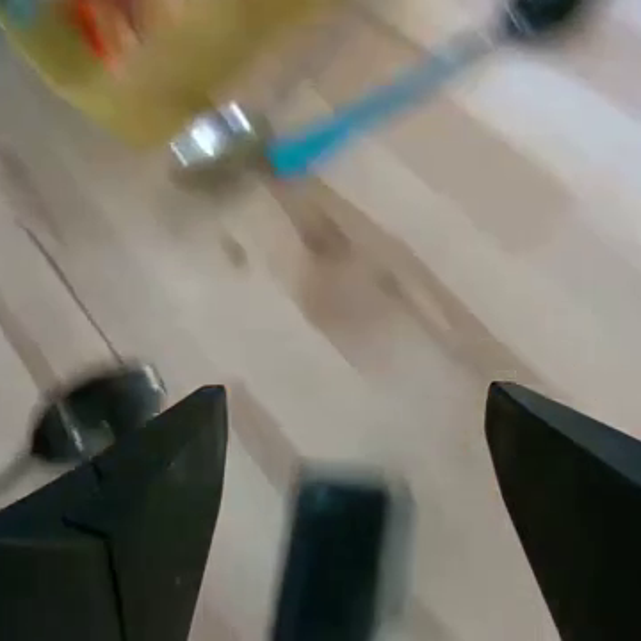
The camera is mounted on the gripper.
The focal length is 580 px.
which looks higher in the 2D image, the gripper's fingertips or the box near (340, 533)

the gripper's fingertips

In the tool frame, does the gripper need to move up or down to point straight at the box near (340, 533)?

down

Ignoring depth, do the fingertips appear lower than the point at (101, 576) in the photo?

no

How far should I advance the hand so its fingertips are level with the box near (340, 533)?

1.8 in

